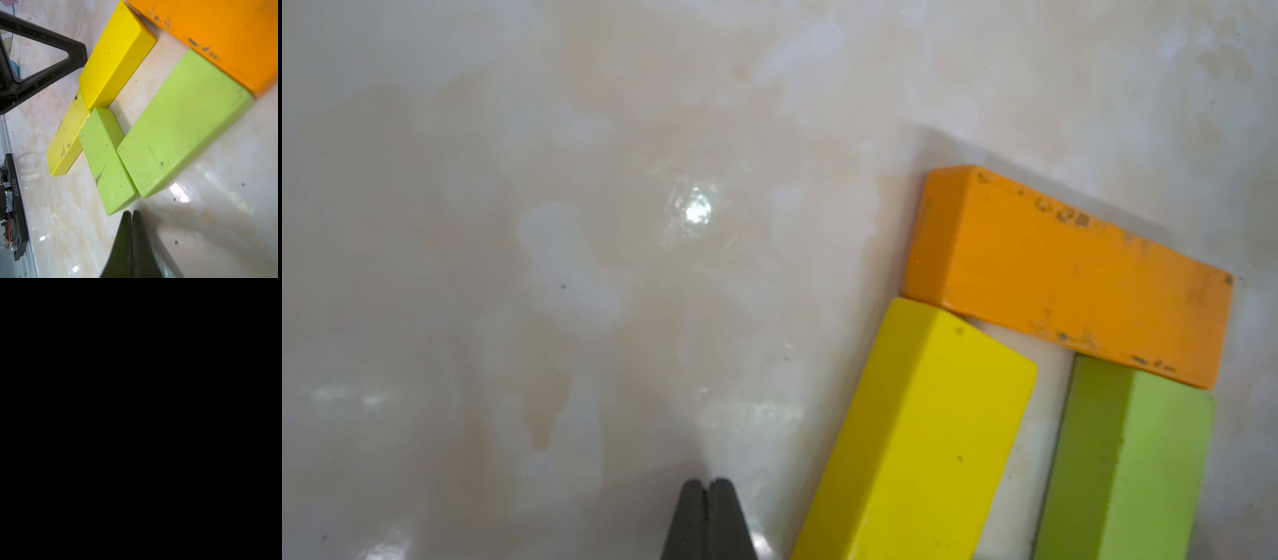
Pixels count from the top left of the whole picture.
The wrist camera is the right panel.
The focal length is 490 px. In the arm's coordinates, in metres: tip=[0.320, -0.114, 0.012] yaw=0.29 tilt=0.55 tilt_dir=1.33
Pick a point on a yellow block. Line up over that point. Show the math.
Yellow block: pixel (911, 482)
Where the gripper would land: (706, 500)
Error right in the image ≈ 0.037 m
Error up in the image ≈ 0.006 m
Image right, in the arm's axes = (cos(yaw), sin(yaw)) = (cos(0.29), sin(0.29)) = (0.958, 0.286)
Image up, in the arm's axes = (-sin(yaw), cos(yaw)) = (-0.286, 0.958)
Move = error right * image right + error up * image up = 0.037 * (0.958, 0.286) + 0.006 * (-0.286, 0.958) = (0.034, 0.016) m
Goal = tip + move = (0.320, -0.114) + (0.034, 0.016) = (0.354, -0.098) m
Length of the move = sqrt(0.034^2 + 0.016^2) = 0.038 m
Lined up already (within 0.02 m)? 0.038 >= 0.02, so no
